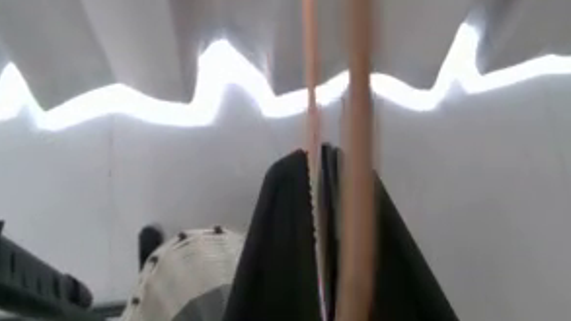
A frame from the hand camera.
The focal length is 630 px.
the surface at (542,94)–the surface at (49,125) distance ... 89 centimetres.
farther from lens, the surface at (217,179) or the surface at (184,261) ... The surface at (217,179).
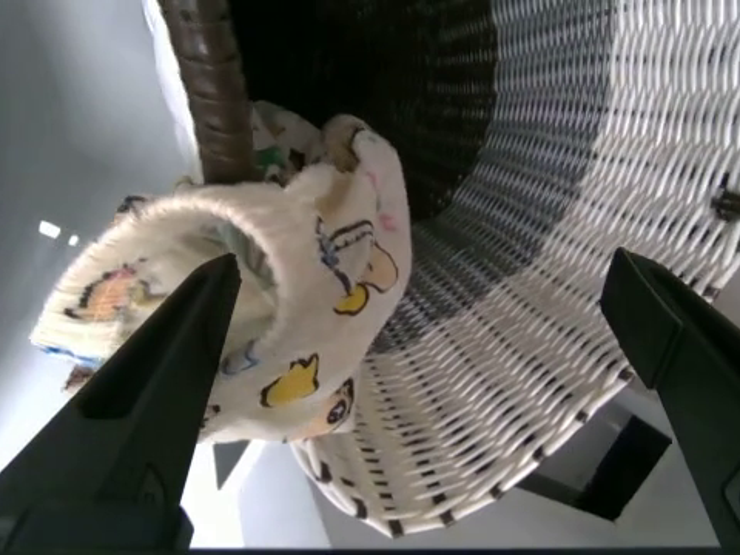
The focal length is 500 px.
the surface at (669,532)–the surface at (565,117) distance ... 85 centimetres.
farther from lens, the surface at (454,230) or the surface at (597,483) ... The surface at (597,483).
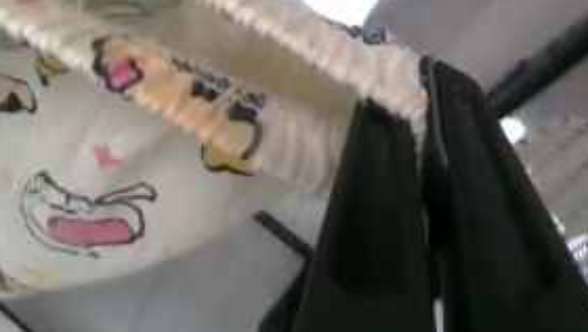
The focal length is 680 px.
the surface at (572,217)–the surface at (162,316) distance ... 54 centimetres.
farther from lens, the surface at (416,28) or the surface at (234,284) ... The surface at (416,28).
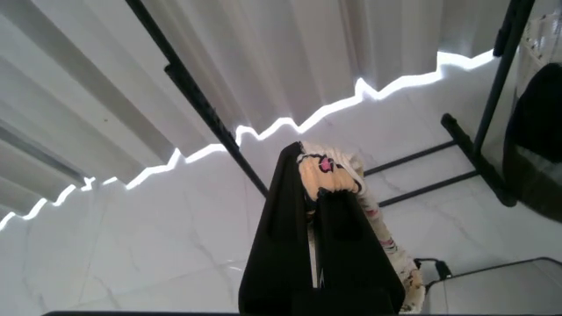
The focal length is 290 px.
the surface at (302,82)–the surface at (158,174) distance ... 81 centimetres.
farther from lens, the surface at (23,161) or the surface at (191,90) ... The surface at (23,161).
